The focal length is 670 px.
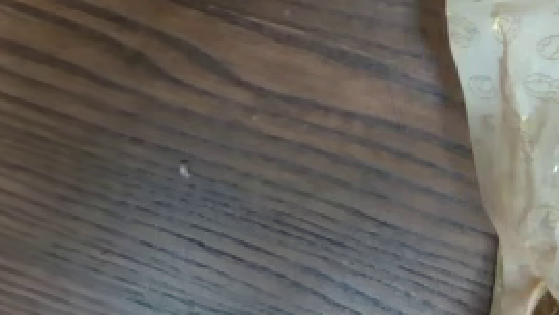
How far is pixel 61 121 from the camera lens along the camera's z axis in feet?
0.533

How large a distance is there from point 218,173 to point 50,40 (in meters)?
0.050

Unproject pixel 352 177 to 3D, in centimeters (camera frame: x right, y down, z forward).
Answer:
(1.7, 0.5, 15.9)

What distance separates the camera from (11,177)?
169 millimetres

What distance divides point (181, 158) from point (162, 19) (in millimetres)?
33

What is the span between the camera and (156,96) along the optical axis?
158mm

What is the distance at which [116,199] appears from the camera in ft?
0.551

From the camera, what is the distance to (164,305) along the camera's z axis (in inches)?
6.97

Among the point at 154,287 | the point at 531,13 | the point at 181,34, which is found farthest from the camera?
the point at 154,287

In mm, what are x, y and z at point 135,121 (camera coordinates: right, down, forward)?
(-35, -9, 160)

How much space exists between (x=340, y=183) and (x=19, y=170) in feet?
0.265

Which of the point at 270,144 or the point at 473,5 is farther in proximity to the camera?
the point at 270,144

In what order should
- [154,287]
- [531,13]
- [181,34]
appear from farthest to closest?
[154,287] → [181,34] → [531,13]

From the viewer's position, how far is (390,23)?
0.146 metres

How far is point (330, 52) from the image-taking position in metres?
0.150

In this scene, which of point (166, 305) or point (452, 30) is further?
point (166, 305)

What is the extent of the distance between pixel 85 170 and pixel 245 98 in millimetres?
45

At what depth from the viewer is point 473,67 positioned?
0.141 m

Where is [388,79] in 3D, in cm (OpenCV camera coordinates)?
(2.4, -1.7, 15.0)

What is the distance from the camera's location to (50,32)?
155mm

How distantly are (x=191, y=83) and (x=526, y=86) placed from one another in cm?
7.2

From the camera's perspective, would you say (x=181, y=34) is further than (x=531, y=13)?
Yes

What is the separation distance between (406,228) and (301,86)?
43 millimetres
